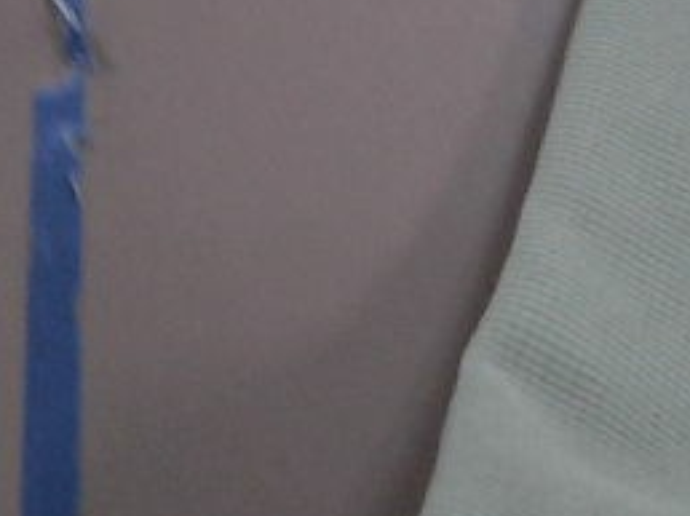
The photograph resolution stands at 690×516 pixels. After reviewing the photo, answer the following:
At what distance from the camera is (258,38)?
0.252 m

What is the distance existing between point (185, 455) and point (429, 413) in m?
0.043

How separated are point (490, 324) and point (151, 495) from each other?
0.067 meters

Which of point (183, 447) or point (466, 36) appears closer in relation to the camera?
point (183, 447)

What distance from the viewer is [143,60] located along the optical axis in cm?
24.7

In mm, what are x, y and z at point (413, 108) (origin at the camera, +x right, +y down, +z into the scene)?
(14, -30, 248)

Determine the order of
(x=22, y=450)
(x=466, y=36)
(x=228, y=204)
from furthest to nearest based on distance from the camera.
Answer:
(x=466, y=36) → (x=228, y=204) → (x=22, y=450)

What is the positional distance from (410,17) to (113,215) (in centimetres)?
7.5

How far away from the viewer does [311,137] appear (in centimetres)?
24.4

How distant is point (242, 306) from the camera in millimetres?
228

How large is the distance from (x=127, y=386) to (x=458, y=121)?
3.29 inches

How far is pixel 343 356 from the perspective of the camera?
0.740 feet

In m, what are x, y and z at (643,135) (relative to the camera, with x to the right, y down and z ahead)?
(0.059, -0.024, 0.250)

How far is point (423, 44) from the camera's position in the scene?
0.837 ft

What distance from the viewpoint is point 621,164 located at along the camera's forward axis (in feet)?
0.807

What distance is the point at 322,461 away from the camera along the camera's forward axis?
0.714 ft

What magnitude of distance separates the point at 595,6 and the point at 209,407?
0.118 meters

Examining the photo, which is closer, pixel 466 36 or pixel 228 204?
pixel 228 204

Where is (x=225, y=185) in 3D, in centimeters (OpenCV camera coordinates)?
(-2.3, -1.4, 23.8)

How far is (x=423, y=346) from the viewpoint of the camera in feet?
0.748

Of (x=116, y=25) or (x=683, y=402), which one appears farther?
(x=116, y=25)

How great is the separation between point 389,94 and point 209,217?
4.5 cm

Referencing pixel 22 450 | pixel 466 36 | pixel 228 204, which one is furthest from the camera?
pixel 466 36
